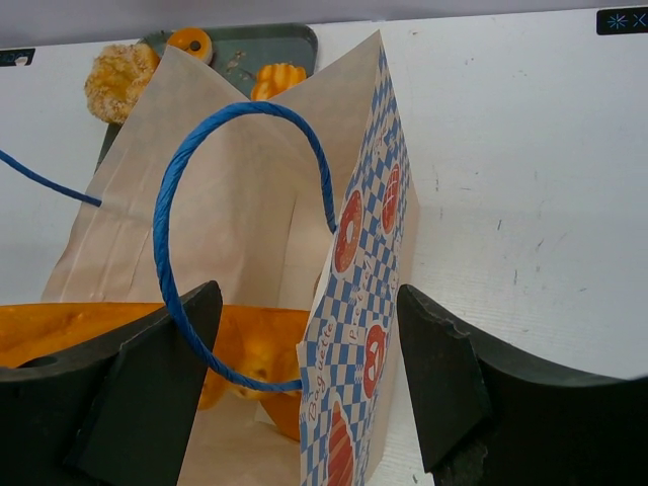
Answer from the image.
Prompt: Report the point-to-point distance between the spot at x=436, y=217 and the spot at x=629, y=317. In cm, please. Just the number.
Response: 20.9

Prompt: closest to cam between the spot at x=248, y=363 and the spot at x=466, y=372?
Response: spot at x=466, y=372

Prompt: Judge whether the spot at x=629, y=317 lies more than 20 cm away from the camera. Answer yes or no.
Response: yes

